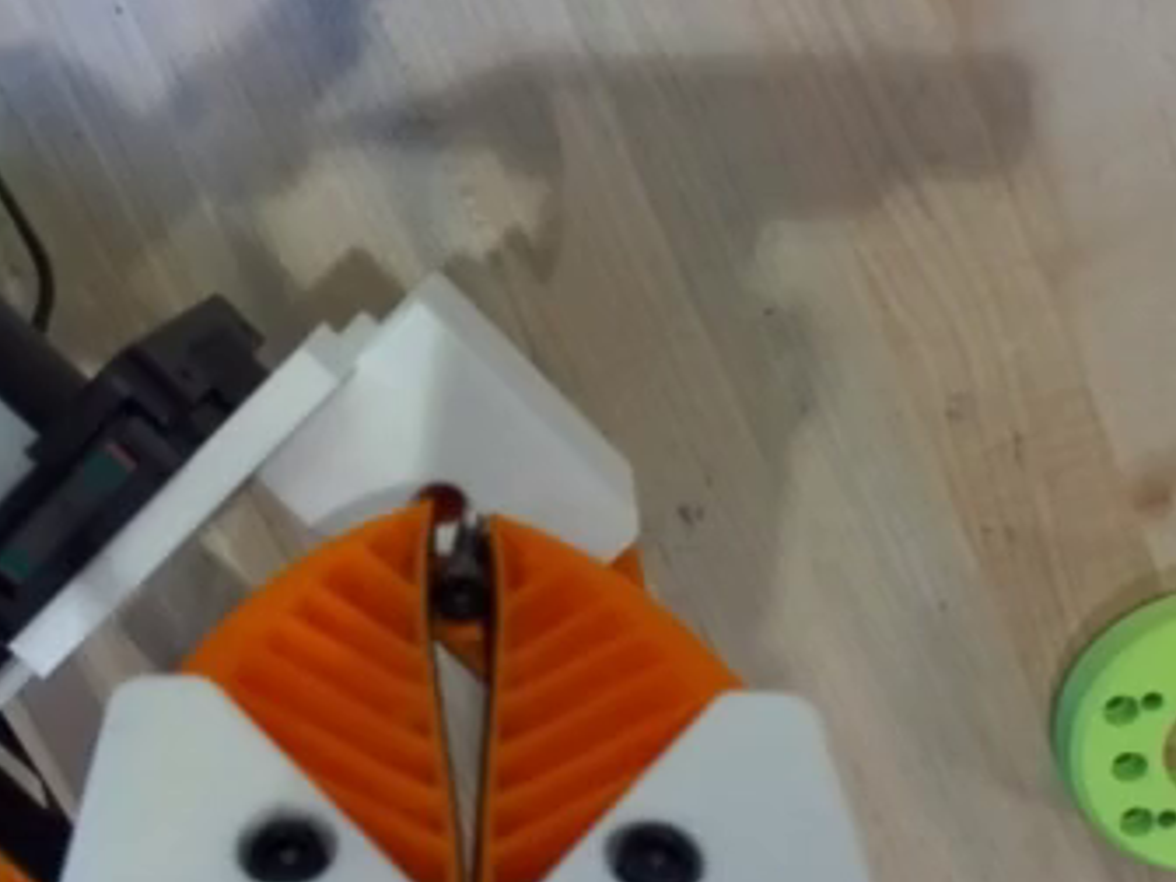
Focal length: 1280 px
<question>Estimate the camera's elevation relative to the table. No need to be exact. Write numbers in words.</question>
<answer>Three hundred eighty-four millimetres</answer>
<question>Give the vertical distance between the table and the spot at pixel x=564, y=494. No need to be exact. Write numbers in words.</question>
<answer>One hundred eighty-six millimetres</answer>
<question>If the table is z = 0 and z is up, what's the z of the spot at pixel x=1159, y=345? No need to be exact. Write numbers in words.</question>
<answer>Zero millimetres</answer>
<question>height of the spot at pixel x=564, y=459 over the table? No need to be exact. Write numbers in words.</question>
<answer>One hundred eighty-six millimetres</answer>
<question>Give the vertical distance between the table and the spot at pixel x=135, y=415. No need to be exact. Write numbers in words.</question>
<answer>Two hundred two millimetres</answer>
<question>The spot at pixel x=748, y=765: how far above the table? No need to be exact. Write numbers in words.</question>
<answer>Two hundred ninety-two millimetres</answer>
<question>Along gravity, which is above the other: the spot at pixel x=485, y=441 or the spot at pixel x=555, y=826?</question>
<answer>The spot at pixel x=555, y=826</answer>
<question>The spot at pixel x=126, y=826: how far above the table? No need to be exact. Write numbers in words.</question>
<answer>Three hundred one millimetres</answer>
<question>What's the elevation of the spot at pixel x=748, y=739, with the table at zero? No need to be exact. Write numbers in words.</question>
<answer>Two hundred eighty-nine millimetres</answer>
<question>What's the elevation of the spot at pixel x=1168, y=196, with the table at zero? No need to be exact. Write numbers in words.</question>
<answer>Zero millimetres</answer>
